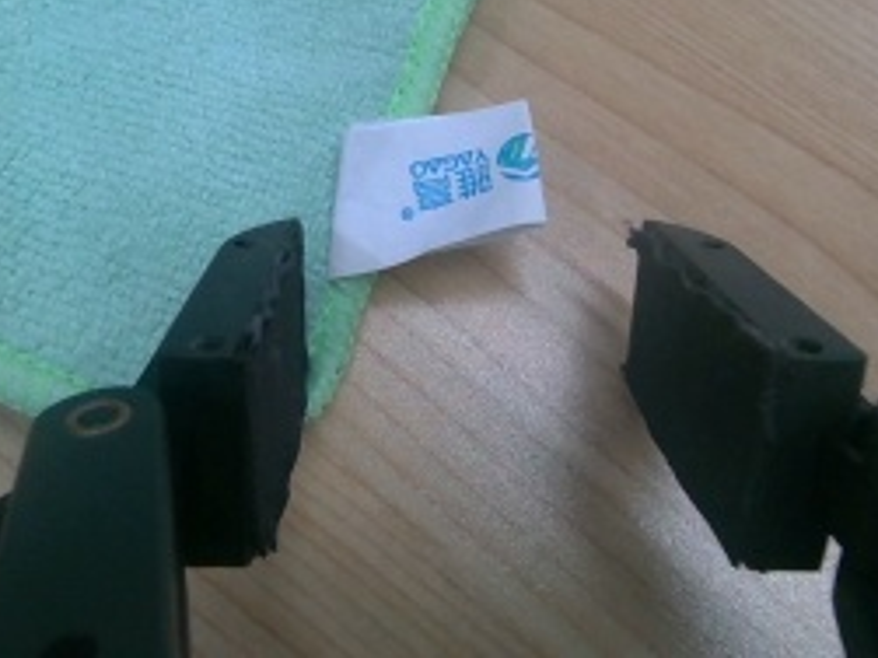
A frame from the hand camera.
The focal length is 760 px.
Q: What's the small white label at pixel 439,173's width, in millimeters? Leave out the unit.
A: 18
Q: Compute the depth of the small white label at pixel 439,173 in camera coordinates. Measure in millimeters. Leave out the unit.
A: 98
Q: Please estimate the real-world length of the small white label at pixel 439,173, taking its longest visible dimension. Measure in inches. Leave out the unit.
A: 1.0
